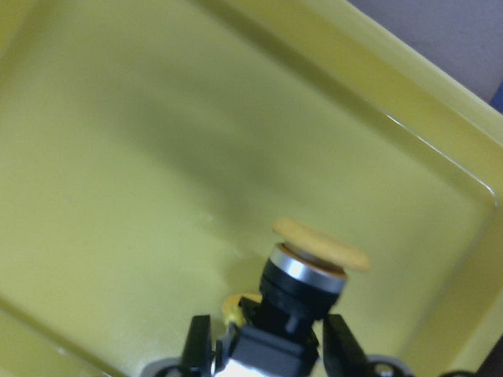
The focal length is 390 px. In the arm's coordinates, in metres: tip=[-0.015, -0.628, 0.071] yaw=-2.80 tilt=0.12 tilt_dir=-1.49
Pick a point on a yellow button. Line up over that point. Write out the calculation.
Yellow button: pixel (303, 285)
Going straight down, the gripper lands at: (266, 337)
Gap right in the picture ~ 0.012 m
Gap up in the picture ~ 0.027 m
Picture right, in the arm's axes = (cos(yaw), sin(yaw)) = (cos(-2.80), sin(-2.80)) = (-0.942, -0.335)
Picture up, in the arm's axes = (-sin(yaw), cos(yaw)) = (0.335, -0.942)
Move = gap right * picture right + gap up * picture up = 0.012 * (-0.942, -0.335) + 0.027 * (0.335, -0.942) = (-0.002, -0.029) m
New position = tip + move = (-0.015, -0.628) + (-0.002, -0.029) = (-0.017, -0.657) m
Length of the move = sqrt((-0.002)**2 + (-0.029)**2) = 0.029 m
Lined up before the move (within 0.02 m)? 0.029 >= 0.02, so no
